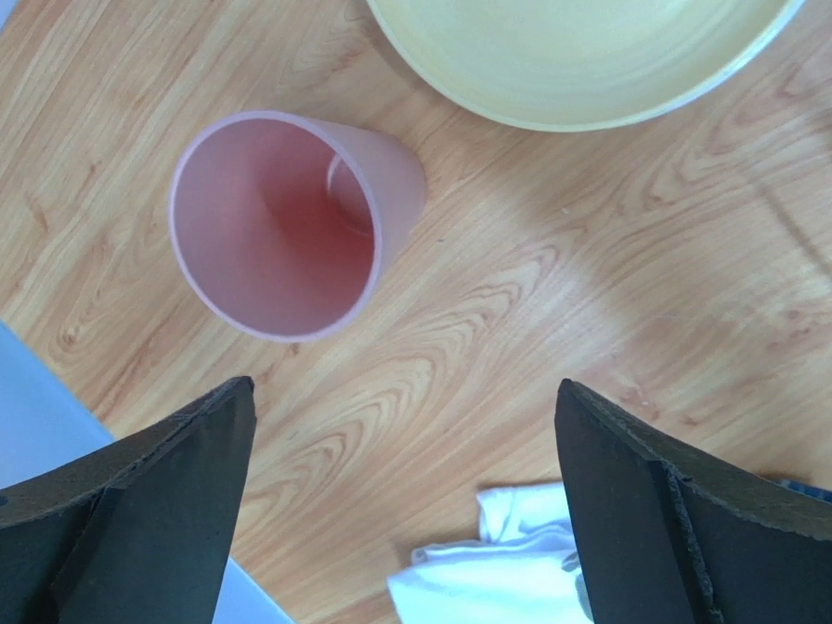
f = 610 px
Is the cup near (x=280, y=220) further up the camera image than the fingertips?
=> Yes
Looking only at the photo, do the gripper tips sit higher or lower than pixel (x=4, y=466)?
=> Higher
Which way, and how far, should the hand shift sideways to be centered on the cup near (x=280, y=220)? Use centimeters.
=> Left 6.3 cm
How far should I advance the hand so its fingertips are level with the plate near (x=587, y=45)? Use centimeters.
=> 19.6 cm
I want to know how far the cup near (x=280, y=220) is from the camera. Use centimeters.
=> 29.9 cm
